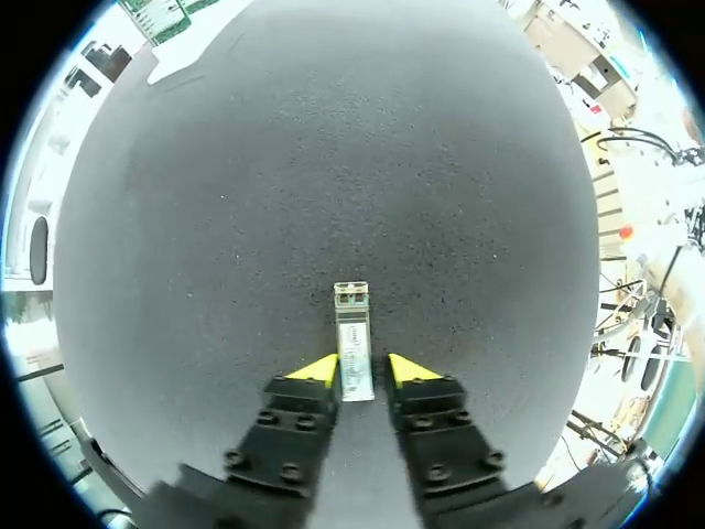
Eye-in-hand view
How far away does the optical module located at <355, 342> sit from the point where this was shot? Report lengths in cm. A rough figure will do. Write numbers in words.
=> ten centimetres
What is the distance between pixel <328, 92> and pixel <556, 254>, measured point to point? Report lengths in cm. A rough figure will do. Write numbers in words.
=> seventeen centimetres
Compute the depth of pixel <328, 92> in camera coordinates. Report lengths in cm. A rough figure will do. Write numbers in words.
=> eleven centimetres
